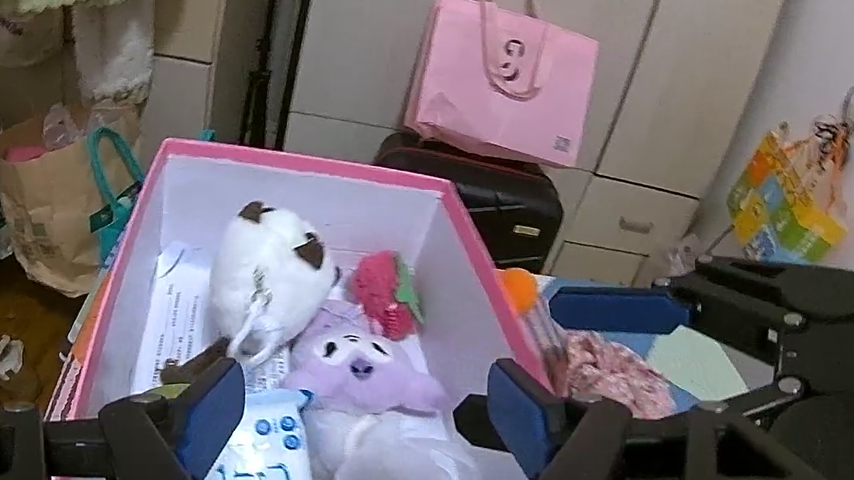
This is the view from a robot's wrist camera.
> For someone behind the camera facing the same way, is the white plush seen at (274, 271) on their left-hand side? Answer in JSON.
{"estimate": "yes"}
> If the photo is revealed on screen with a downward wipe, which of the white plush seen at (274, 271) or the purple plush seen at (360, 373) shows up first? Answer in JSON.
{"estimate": "the white plush"}
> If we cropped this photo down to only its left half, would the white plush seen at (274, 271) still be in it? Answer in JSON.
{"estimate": "yes"}
